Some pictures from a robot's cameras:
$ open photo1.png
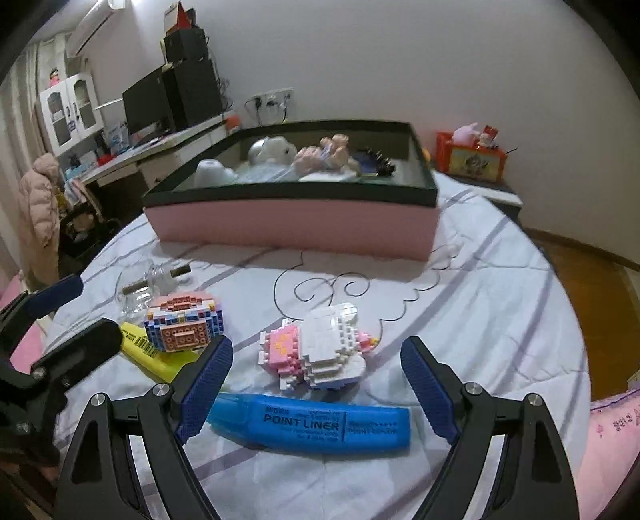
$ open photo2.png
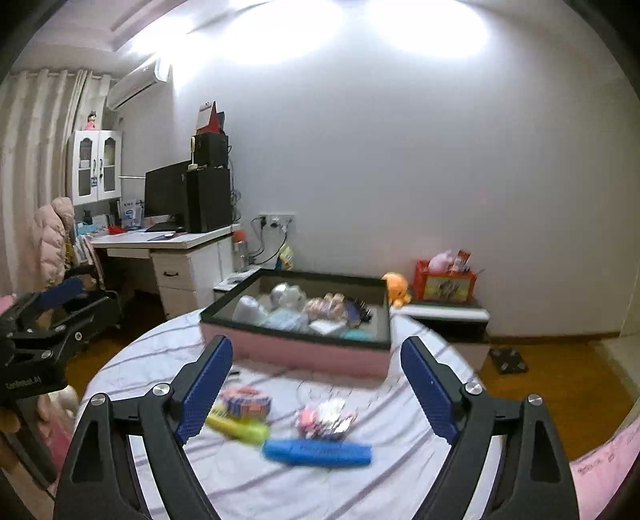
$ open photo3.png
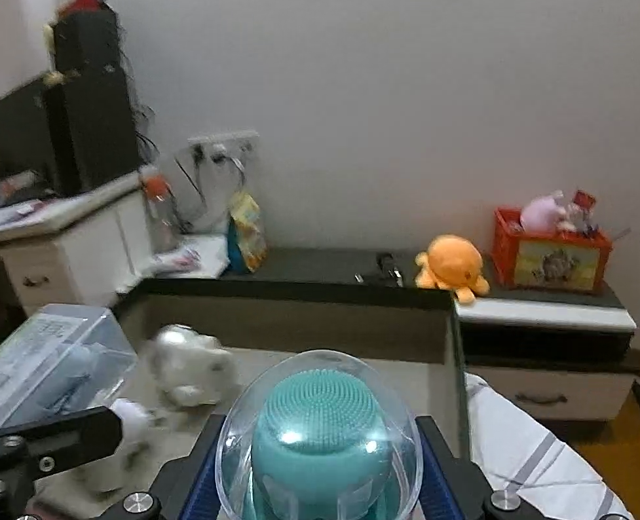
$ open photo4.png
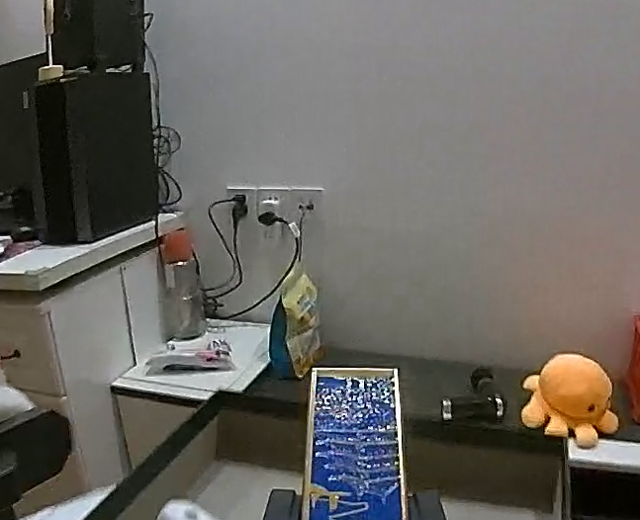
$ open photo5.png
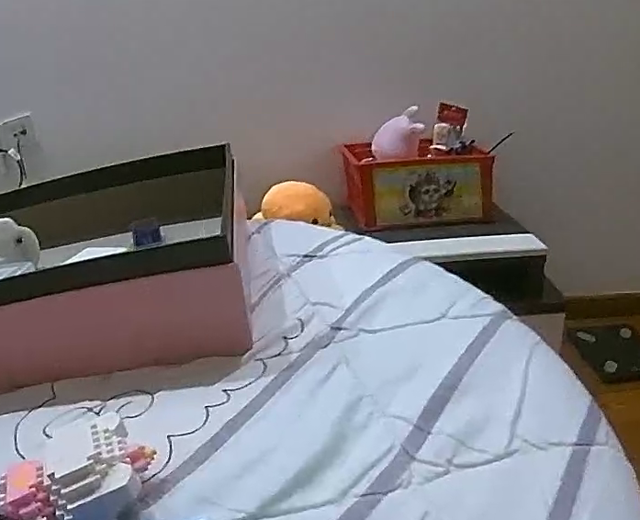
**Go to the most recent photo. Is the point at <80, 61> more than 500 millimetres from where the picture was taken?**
Yes

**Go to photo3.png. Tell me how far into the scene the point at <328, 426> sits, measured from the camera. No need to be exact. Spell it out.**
Ninety-seven millimetres

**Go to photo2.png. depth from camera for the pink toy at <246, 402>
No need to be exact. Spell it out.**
Two hundred fifteen millimetres

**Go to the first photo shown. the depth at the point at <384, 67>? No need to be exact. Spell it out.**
Eight hundred thirteen millimetres

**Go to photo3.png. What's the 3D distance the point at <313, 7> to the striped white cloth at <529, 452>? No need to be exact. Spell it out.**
One thousand one hundred eighty-eight millimetres

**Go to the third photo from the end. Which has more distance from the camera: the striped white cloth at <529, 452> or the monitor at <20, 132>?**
The monitor

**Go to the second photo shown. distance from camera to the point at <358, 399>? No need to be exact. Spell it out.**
Two hundred fifty-nine millimetres

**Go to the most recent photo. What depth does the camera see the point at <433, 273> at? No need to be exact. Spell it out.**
Three hundred twenty-one millimetres

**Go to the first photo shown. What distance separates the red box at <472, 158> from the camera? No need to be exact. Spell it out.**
Eight hundred thirty-five millimetres

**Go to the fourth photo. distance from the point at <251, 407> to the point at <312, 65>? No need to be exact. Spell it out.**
One thousand twenty-three millimetres

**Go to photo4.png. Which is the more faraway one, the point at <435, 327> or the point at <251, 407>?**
The point at <435, 327>

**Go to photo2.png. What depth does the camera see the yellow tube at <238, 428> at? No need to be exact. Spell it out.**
Two hundred three millimetres

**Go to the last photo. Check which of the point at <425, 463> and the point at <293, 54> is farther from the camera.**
The point at <293, 54>

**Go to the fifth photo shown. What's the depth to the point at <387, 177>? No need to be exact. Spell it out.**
One thousand two hundred twenty-one millimetres

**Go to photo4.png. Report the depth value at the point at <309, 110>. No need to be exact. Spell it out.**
One thousand three hundred fifty-six millimetres

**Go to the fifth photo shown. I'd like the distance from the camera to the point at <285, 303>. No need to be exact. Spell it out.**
Two hundred ninety-seven millimetres

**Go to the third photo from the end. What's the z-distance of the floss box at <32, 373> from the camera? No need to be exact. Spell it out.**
One hundred ten millimetres

